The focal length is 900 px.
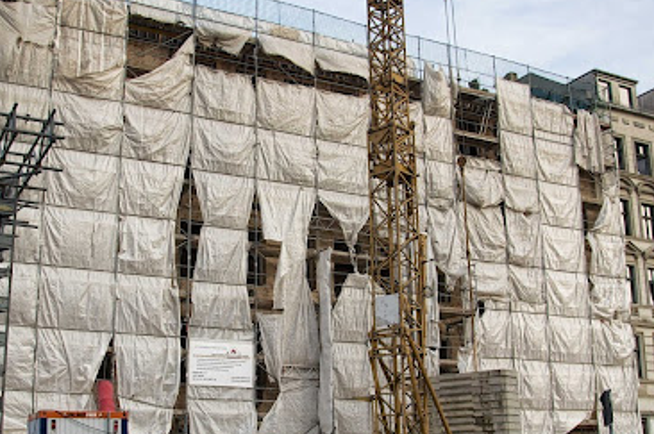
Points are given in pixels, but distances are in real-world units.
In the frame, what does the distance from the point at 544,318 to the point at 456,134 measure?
27.7 feet

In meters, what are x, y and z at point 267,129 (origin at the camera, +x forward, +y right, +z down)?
(32.59, -2.17, -3.14)

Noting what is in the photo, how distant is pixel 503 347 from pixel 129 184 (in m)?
16.3

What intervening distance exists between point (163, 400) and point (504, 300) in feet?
50.2

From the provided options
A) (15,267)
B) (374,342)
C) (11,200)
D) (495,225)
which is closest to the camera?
(11,200)

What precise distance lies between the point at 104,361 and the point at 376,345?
9456mm

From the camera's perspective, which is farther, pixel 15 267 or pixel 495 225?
pixel 495 225

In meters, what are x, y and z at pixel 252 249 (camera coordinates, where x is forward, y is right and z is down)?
(32.23, -2.67, 1.16)

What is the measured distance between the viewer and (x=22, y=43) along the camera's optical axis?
28.2 m

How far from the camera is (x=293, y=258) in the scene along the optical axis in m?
31.7

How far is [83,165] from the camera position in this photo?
28.4 metres

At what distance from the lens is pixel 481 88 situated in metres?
40.4

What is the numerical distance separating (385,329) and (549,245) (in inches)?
399

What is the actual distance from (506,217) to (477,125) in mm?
4999

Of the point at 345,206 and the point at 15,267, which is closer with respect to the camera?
the point at 15,267

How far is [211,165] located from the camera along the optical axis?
31.0 m

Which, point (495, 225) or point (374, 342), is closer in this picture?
point (374, 342)

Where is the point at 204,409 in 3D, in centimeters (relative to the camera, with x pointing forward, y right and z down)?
(2845, -392, 619)

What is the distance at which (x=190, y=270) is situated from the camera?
30.8 metres

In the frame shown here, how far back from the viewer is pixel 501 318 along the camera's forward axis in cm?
3624

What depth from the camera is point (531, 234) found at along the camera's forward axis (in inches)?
1517

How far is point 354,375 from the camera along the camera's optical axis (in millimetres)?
31863

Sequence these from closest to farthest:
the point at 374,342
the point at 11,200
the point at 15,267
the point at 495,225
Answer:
the point at 11,200 → the point at 15,267 → the point at 374,342 → the point at 495,225
